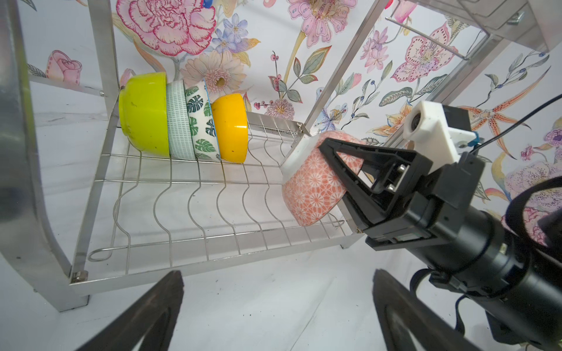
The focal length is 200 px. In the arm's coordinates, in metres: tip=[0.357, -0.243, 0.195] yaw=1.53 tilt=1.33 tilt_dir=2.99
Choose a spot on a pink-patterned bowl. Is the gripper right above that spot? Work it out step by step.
Pink-patterned bowl: pixel (313, 188)
Spot straight below the gripper: below the picture
Offset right in the picture ≈ 0.048 m
Offset up in the picture ≈ 0.093 m
Picture right, in the arm's axes = (cos(yaw), sin(yaw)) = (cos(1.53), sin(1.53)) = (0.041, 0.999)
Picture up, in the arm's axes = (-sin(yaw), cos(yaw)) = (-0.999, 0.041)
Move = offset right · picture right + offset up · picture up = 0.048 · (0.041, 0.999) + 0.093 · (-0.999, 0.041) = (-0.091, 0.052) m
Goal = tip + move = (0.357, -0.243) + (-0.091, 0.052) = (0.266, -0.191) m
Distance to move = √((-0.091)² + 0.052²) = 0.105 m
Lined up (within 0.02 m)? 0.105 ≥ 0.02, so no
